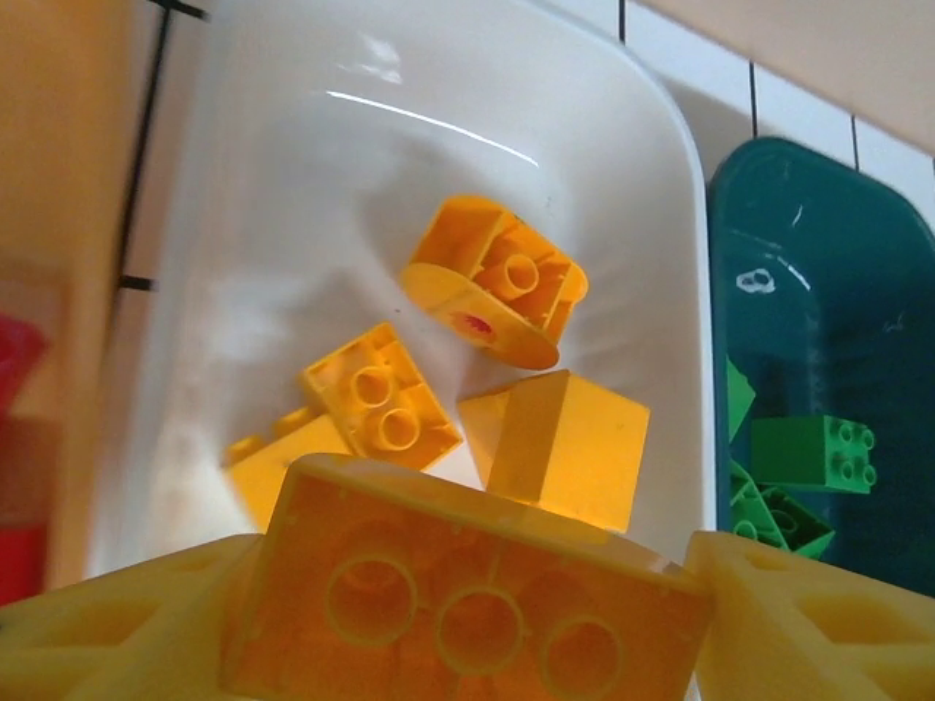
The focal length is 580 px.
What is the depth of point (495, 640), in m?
0.083
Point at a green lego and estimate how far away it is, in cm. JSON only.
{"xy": [820, 453], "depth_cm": 25.2}
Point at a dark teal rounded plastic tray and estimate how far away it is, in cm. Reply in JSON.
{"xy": [823, 256], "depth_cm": 30.1}
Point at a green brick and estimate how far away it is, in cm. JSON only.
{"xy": [741, 395], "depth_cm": 26.4}
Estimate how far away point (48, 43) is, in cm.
16.5
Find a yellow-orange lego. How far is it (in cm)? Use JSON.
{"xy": [485, 273], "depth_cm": 18.8}
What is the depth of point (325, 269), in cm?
20.1
